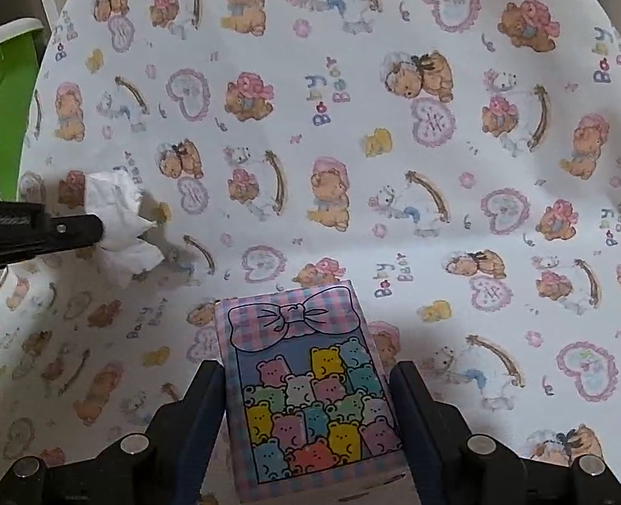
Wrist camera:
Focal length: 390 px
- Which is the far one, the cloth at <435, 127> or the tissue at <122, 229>?
= tissue
- Depth estimate for the point at <594, 81>, please. I need it in millimeters. Just the number.
= 152
- Find the depth of the point at <311, 315>. I need it in millimeters. Just the number.
= 130
- Quick one: depth of the point at <284, 223>? I need it in millimeters. Just the number.
= 258
- Please tell me the depth of the point at <522, 350> as seen from the camera. I need it in millimeters. Just the number.
= 170
- Figure out the depth difference between the point at <307, 233> and the closer point at <531, 281>
I need it in millimeters. Just the number.
= 54
